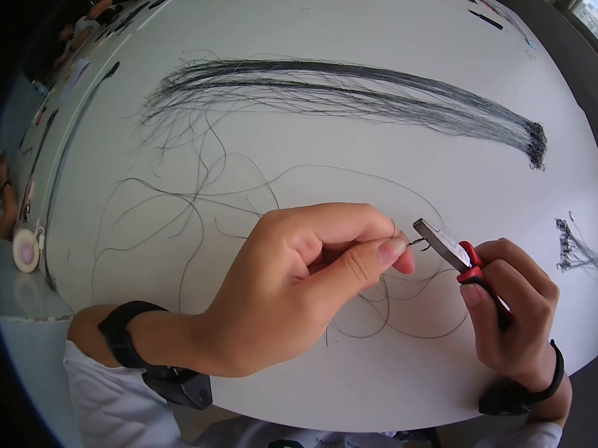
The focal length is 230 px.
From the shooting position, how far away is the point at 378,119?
18.4cm

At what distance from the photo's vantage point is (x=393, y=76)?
0.192 metres

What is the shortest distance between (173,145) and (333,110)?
0.535ft

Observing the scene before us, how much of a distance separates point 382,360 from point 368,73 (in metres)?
0.272

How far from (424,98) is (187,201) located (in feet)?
0.823

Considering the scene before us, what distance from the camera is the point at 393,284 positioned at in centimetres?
16.0

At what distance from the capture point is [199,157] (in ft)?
0.642

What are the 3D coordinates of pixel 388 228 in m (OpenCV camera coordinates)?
(0.042, 0.002, 0.102)

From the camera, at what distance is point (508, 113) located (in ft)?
0.563

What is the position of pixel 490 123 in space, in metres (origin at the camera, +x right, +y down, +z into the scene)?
(0.208, -0.117, 0.172)

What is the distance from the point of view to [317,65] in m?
0.201

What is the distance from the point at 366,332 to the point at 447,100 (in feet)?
0.802

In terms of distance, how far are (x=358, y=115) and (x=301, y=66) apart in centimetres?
9.1

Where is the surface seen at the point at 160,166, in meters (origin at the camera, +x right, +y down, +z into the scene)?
(-0.144, -0.057, 0.200)

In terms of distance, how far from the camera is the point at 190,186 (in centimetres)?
19.1

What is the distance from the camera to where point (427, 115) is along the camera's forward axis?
0.180m

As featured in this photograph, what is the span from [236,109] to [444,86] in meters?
0.227

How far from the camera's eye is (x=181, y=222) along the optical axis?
18.6cm
